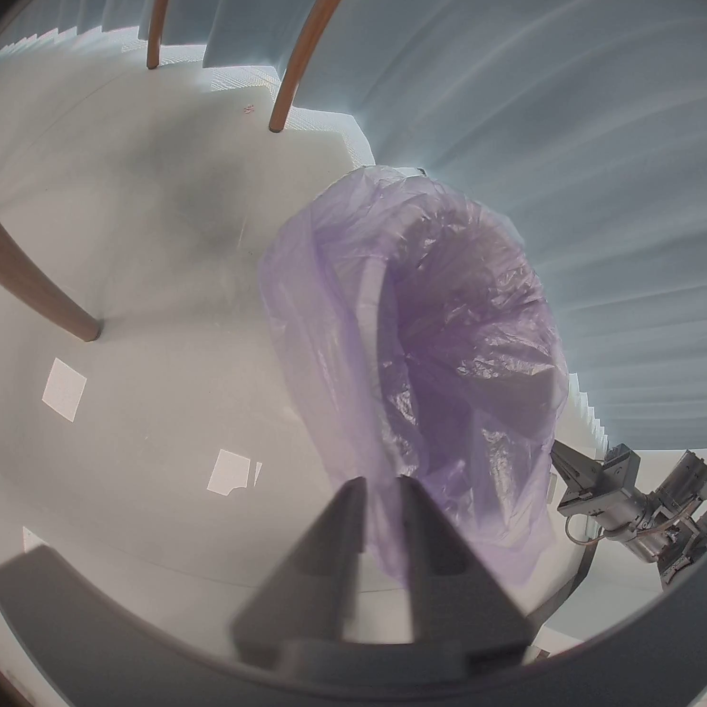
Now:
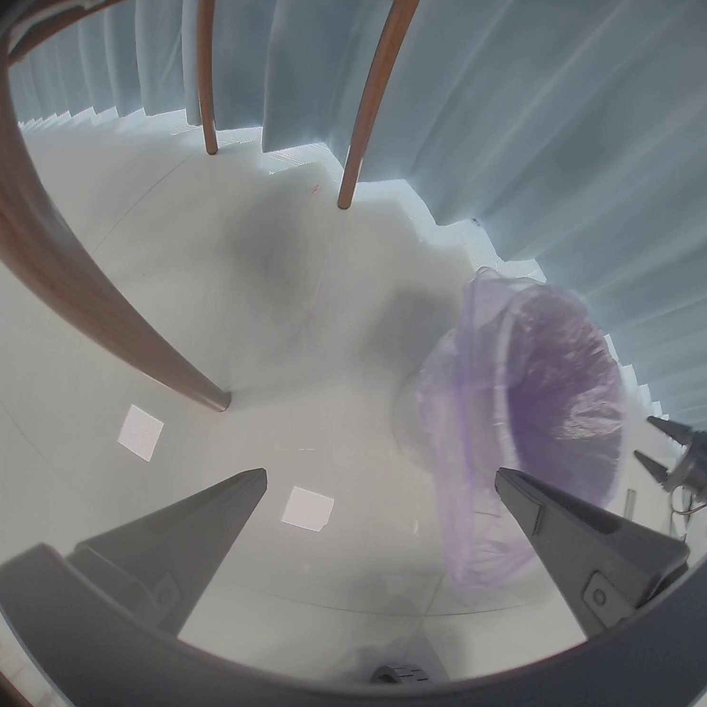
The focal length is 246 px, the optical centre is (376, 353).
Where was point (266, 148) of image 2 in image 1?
[206, 63]
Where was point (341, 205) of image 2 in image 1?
[272, 128]
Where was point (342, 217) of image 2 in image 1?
[271, 142]
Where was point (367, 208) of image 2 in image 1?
[303, 137]
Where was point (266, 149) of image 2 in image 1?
[206, 64]
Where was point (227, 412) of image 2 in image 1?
[96, 343]
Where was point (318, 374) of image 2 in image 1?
[204, 307]
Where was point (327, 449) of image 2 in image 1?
[207, 396]
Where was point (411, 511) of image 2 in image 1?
[305, 477]
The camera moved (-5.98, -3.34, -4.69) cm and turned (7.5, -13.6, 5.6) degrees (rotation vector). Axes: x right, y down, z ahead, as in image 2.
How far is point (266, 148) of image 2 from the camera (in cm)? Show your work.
Same point in image 1: (206, 63)
Lens distortion: too large to triangulate
Estimated depth ≈ 40.2 cm
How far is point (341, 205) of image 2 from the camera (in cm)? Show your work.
Same point in image 1: (272, 128)
Lens distortion: too large to triangulate
Estimated depth ≈ 45.4 cm
